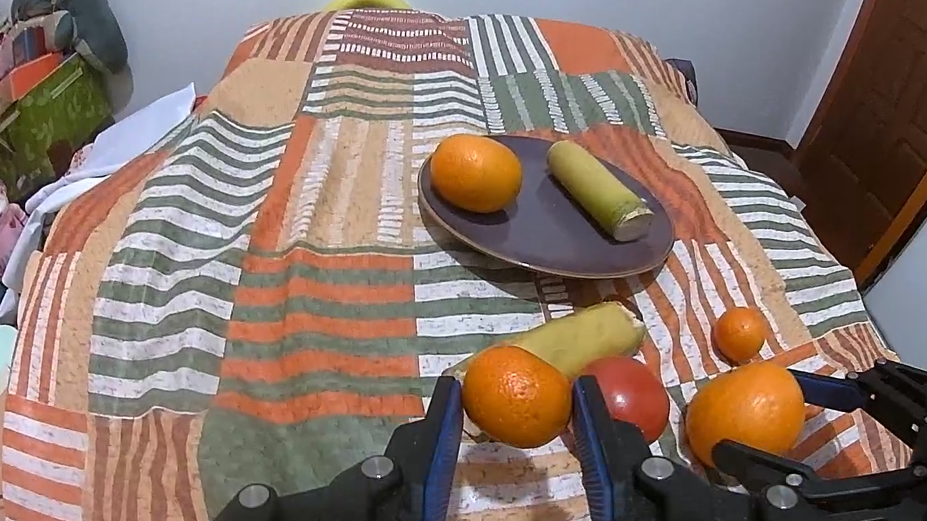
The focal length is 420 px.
| the red tomato located at (634, 395) z-depth | 6.9 inches |
| depth of the bedspread located at (240, 312) | 8.1 inches |
| true distance the red tomato located at (634, 395) to the bedspread located at (240, 312) | 8.6 inches |
| the big orange located at (517, 398)-the dark purple plate located at (543, 232) closer to camera | the big orange |
| the big orange located at (517, 398) grip opening | 1.3 inches |
